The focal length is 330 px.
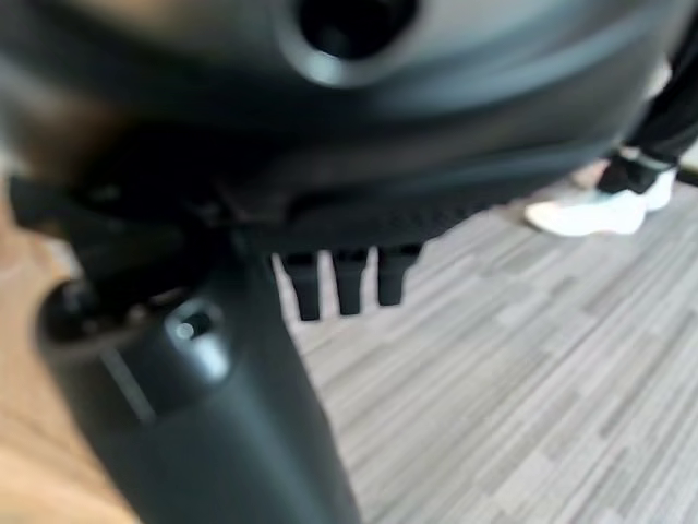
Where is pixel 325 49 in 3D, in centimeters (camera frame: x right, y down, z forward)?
(-0.3, -2.9, 4.3)

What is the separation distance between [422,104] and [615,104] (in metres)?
0.03

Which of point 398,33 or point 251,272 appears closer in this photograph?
point 398,33

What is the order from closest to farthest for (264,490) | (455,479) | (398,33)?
(398,33), (264,490), (455,479)

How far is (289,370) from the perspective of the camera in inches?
2.68

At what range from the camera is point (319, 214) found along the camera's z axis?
0.06 m

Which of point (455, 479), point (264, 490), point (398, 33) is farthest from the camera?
point (455, 479)

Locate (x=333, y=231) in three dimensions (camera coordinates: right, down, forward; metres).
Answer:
(-0.003, -0.009, 0.072)

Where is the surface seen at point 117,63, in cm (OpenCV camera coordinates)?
(-2.9, -2.6, 4.1)

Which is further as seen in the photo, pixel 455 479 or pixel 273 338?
pixel 455 479

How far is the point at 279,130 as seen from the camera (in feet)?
0.15

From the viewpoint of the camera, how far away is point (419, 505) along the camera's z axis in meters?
0.46

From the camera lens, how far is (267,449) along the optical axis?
2.41 inches

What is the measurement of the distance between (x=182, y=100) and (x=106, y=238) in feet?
0.08

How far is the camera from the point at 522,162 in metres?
0.06

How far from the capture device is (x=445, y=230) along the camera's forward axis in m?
0.08

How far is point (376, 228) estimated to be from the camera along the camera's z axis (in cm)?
7.3

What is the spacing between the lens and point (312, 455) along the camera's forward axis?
0.07 meters

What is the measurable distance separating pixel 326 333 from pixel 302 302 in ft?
1.73

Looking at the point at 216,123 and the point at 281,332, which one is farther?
the point at 281,332

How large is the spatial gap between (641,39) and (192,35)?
0.194 feet

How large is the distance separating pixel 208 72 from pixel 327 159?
0.062 feet

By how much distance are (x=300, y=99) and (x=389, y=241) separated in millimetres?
46
